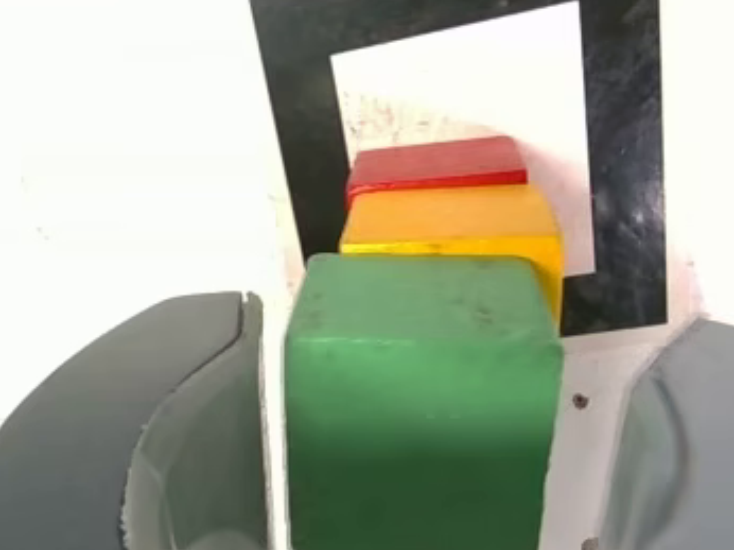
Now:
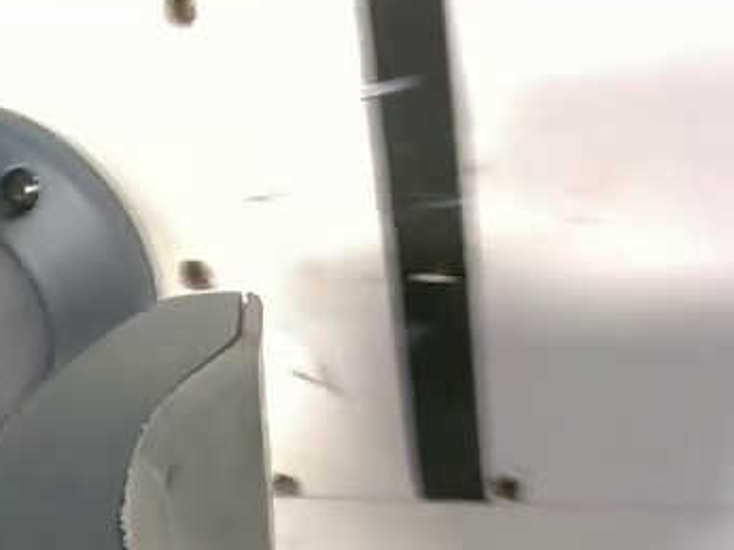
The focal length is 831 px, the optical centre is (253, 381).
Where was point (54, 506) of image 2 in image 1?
on the gripper
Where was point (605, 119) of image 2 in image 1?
out of view
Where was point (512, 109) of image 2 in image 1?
out of view
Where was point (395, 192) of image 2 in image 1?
out of view
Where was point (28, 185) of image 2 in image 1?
out of view
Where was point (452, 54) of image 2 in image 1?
out of view
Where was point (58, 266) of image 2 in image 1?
out of view
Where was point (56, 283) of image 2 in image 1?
out of view
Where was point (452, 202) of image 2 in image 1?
out of view
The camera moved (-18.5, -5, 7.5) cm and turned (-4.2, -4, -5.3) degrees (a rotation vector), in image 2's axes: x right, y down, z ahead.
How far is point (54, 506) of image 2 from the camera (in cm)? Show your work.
Same point in image 1: it moves with the camera, so can't triangulate
Depth ≈ 8.1 cm
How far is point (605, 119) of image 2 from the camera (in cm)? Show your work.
Same point in image 1: out of view, so can't triangulate
Depth ≈ 17.8 cm
